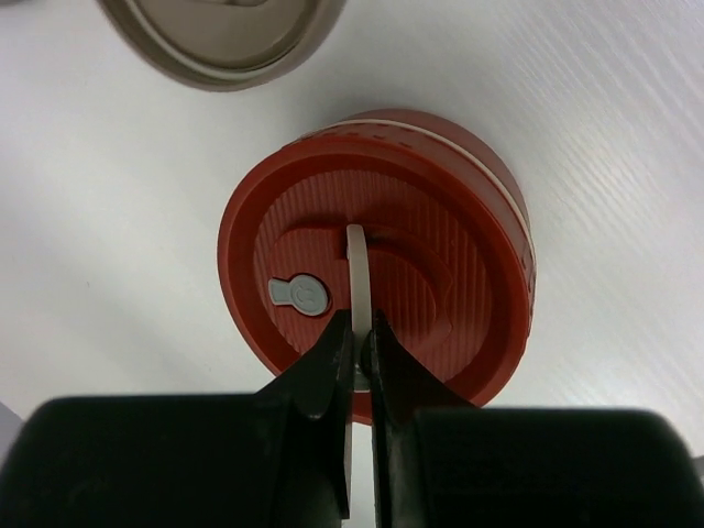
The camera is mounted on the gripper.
straight-line distance pixel (637, 270) to the red lunch box near (526, 281) ... 7.8 cm.
the red lunch box near (526, 281) depth (from camera) ... 13.1 cm.
more remote of pixel (570, 96) and pixel (155, 178) ... Pixel (155, 178).
